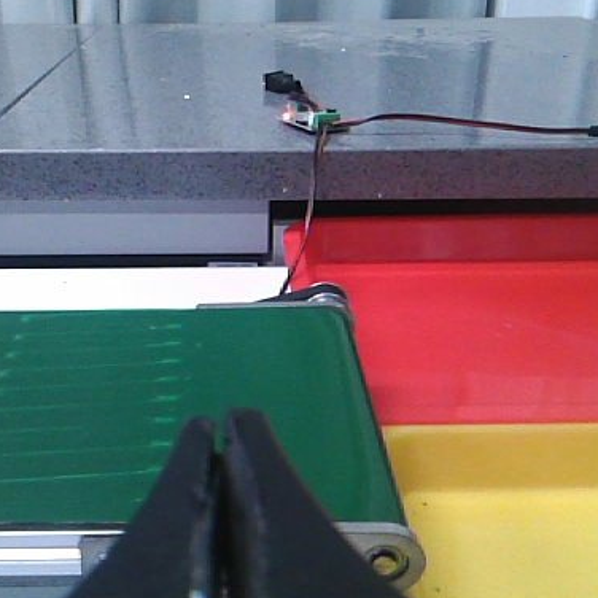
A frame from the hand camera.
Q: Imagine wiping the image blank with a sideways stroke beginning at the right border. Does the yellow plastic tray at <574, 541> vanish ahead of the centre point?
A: yes
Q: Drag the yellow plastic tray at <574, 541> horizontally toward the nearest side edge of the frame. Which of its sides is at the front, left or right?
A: right
